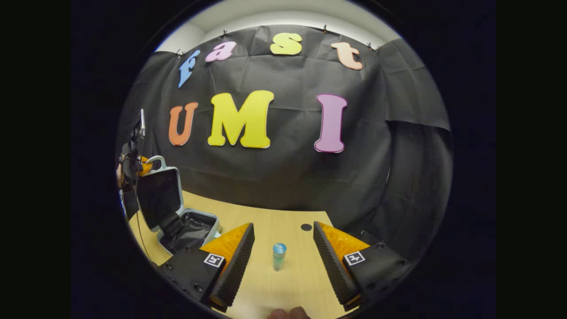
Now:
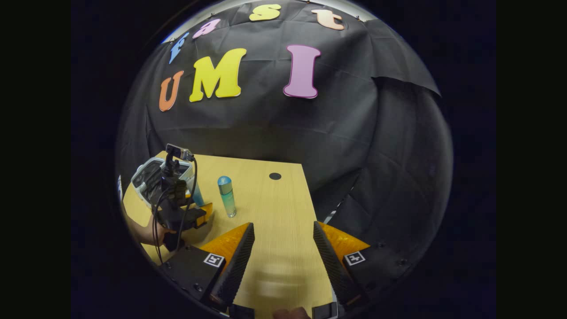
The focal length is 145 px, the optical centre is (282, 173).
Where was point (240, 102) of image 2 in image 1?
[269, 155]
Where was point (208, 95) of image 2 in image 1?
[231, 142]
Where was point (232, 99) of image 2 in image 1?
[260, 150]
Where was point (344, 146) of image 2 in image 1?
[364, 191]
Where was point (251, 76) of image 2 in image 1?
[281, 128]
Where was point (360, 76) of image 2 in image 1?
[377, 122]
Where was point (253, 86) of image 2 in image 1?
[283, 139]
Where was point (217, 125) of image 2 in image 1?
[242, 175]
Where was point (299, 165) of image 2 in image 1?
[324, 212]
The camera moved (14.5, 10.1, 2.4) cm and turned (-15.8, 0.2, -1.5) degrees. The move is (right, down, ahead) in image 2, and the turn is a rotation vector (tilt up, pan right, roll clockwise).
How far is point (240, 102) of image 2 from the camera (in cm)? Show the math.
Same point in image 1: (269, 155)
Lens distortion: too large to triangulate
Depth ≈ 64.2 cm
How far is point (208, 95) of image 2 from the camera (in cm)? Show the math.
Same point in image 1: (231, 142)
Lens distortion: too large to triangulate
Depth ≈ 60.9 cm
